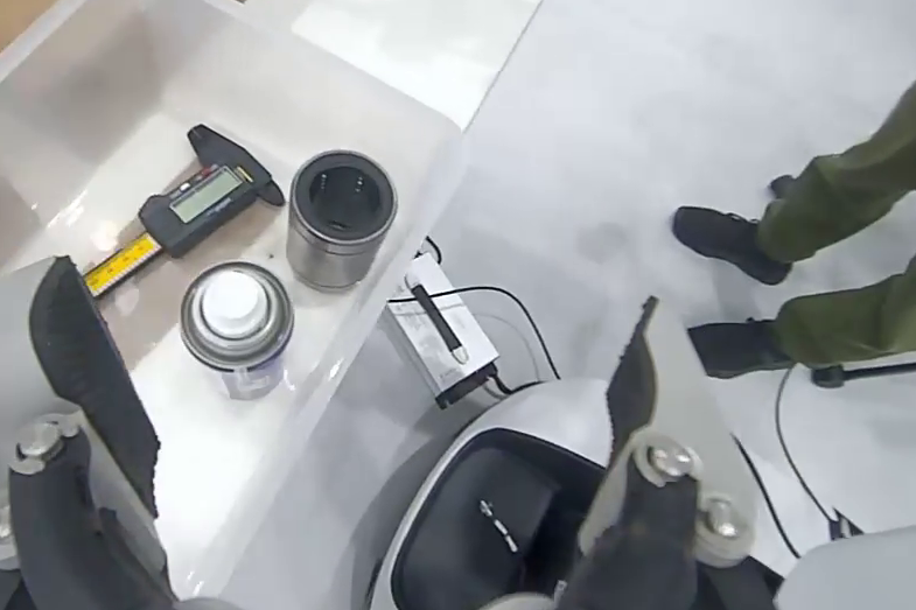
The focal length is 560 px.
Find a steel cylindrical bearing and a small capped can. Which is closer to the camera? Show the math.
Steel cylindrical bearing: pixel (340, 224), depth ≈ 28.5 cm
Small capped can: pixel (235, 328), depth ≈ 20.1 cm
Compare the depths: 20.1 < 28.5
Closer: small capped can
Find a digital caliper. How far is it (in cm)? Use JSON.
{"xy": [191, 217], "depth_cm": 30.8}
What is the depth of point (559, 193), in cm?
127.9
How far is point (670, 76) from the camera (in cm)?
146.3
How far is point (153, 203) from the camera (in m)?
0.309
